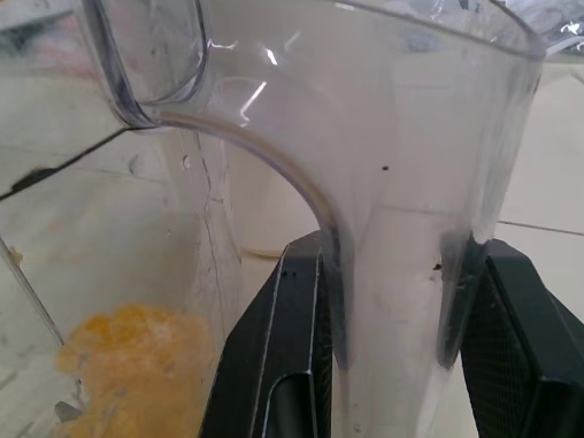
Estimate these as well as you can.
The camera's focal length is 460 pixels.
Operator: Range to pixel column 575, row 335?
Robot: Measured from the camera, pixel column 575, row 335 is 2.5 inches away.
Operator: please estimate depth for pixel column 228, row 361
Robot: From where the picture was taken, pixel column 228, row 361 is about 2.5 inches away.
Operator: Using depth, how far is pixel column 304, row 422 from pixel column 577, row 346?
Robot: Pixel column 304, row 422 and pixel column 577, row 346 sit about 1.6 inches from each other.
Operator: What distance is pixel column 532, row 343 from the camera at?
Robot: In camera coordinates, pixel column 532, row 343 has a depth of 2.4 inches.
